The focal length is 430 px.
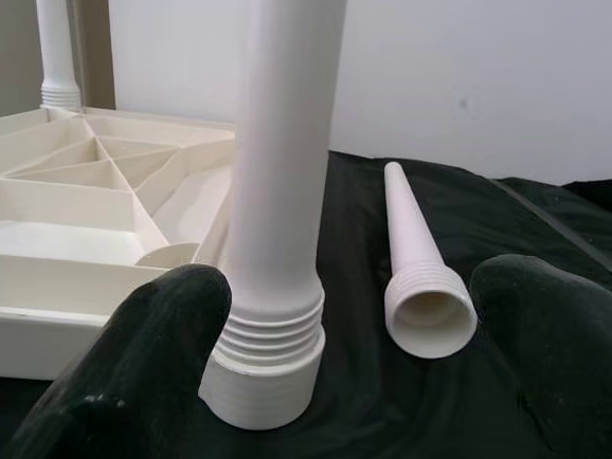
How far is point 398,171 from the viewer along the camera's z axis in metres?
0.49

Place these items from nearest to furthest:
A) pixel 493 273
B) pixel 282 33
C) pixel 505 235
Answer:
1. pixel 493 273
2. pixel 282 33
3. pixel 505 235

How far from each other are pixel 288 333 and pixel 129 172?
0.915 feet

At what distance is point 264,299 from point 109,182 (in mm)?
264

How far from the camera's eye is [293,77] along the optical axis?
0.13m

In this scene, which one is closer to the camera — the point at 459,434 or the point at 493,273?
the point at 493,273

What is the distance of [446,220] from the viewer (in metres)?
0.42

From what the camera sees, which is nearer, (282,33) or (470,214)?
(282,33)

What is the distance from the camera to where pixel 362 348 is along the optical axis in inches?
8.62

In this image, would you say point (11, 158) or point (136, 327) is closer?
point (136, 327)

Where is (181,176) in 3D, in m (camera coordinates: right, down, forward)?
(-0.124, -0.054, 0.425)

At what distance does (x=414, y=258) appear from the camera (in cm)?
25.1

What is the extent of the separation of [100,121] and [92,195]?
284mm

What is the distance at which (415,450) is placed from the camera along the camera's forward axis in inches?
6.49

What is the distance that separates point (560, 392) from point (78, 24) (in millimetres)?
683

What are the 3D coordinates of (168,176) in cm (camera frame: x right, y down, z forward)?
(-12.6, -4.9, 39.1)

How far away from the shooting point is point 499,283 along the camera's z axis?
89 millimetres

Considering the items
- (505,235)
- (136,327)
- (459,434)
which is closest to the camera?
(136,327)

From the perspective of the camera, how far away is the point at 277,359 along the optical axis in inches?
6.26

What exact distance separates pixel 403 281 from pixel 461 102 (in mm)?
452

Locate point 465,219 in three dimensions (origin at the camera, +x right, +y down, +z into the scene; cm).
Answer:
(16.7, -1.1, 44.1)

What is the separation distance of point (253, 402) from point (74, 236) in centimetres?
19.9

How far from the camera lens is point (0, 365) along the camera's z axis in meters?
0.17
